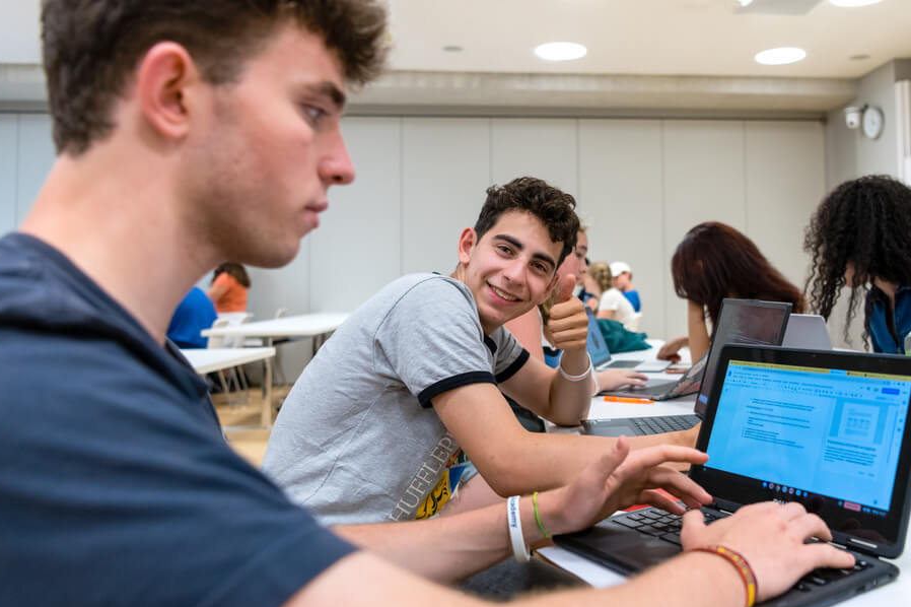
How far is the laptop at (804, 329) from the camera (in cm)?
188.4
